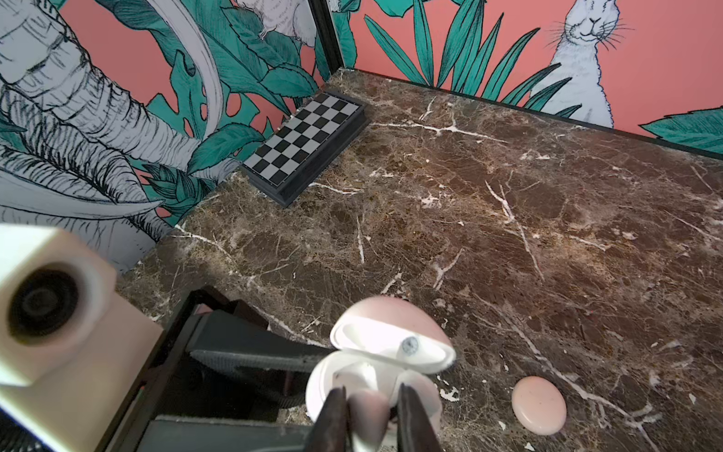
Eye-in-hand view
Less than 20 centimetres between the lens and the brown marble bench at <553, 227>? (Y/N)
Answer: N.
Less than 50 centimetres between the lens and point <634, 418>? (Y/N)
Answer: Y.
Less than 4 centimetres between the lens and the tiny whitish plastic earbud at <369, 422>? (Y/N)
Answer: N.
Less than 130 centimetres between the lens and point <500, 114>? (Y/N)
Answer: Y.
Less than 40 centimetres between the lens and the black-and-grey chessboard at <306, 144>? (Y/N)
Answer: N.
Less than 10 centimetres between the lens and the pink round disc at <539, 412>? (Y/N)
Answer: N.
